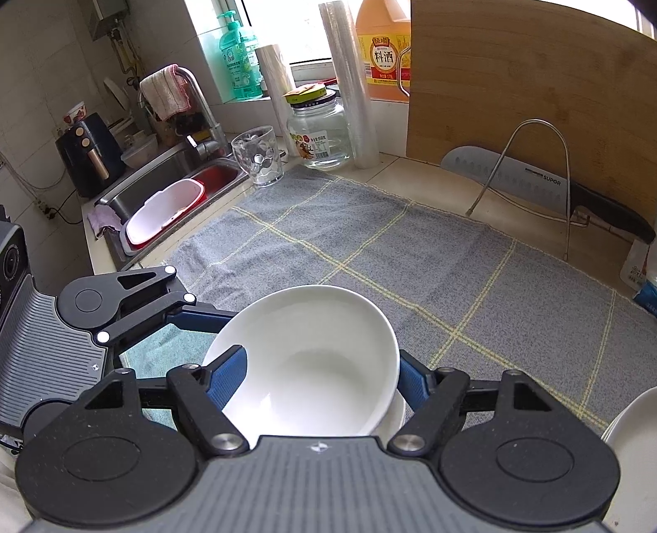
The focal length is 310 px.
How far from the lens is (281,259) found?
15.41 inches

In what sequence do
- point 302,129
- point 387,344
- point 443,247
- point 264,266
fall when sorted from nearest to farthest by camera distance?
point 387,344, point 443,247, point 264,266, point 302,129

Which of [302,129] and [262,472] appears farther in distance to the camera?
[302,129]

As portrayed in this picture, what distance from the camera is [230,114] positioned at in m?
0.835

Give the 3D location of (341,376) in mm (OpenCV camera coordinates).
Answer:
(7, 55, 150)

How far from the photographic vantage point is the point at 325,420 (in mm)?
139

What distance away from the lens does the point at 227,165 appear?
0.704 m

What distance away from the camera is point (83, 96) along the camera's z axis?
1061 millimetres

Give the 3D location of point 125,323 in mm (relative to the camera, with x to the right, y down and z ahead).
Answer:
(-112, 30, 142)

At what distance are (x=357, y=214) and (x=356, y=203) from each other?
3.3cm

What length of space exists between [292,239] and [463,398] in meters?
0.360

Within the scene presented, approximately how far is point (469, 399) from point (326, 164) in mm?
510

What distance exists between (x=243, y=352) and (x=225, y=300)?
0.255 m

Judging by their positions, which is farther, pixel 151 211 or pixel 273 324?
pixel 151 211

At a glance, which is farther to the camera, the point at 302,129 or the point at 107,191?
the point at 107,191

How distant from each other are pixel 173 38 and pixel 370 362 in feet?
3.730

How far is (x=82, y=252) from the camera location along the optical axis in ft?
4.714

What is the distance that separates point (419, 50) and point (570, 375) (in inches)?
16.30

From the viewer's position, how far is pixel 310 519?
0.118 ft

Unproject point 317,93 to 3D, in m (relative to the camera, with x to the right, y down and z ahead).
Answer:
(-0.017, -0.293, 0.463)

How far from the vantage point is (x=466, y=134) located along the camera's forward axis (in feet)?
1.109

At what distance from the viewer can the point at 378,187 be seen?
18.57 inches

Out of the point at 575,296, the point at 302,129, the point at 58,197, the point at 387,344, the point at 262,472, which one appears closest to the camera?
the point at 262,472
